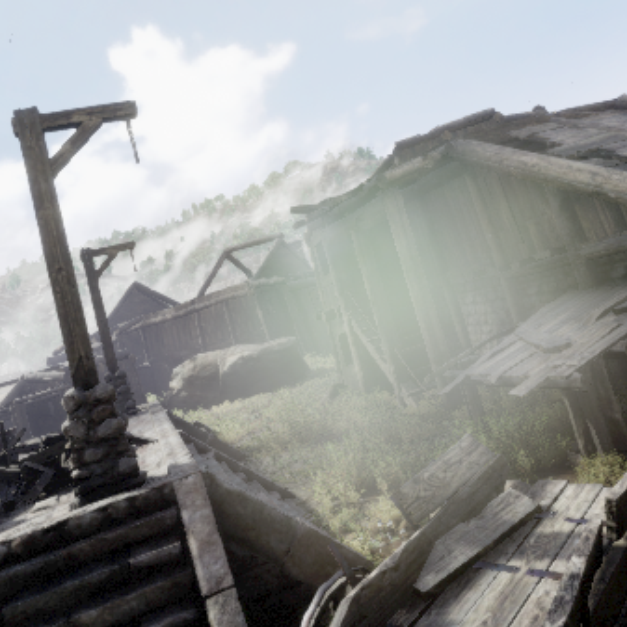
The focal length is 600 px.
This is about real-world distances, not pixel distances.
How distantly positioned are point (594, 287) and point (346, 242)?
25.5 ft

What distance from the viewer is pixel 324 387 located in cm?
2233

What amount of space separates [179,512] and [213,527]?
0.55m

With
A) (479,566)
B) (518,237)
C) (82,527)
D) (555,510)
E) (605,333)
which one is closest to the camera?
(479,566)

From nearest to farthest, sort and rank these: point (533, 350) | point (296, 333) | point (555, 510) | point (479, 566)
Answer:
point (479, 566), point (555, 510), point (533, 350), point (296, 333)

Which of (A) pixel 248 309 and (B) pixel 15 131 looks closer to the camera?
(B) pixel 15 131

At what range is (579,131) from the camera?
13009 millimetres

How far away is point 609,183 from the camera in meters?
10.00

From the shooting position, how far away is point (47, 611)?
5.75m

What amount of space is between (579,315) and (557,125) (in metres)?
6.03

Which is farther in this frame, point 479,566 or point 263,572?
point 263,572

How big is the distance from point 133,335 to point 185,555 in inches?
1430

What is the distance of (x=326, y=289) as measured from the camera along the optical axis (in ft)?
62.8

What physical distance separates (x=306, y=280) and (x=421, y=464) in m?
27.4

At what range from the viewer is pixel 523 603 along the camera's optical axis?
4537 mm

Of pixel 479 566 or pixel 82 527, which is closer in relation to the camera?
pixel 479 566

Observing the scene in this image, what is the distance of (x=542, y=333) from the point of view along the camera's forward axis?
968 centimetres

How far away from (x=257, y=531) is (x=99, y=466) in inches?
74.7

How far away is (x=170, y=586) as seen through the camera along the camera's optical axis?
5.87 m

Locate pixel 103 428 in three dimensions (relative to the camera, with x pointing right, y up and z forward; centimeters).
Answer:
(-240, -126, 696)

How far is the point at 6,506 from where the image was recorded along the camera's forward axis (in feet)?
26.2

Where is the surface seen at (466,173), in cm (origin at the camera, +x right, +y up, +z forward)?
(351, 328, 1360)

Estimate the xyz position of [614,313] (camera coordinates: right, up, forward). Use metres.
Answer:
(4.30, 0.07, 8.88)
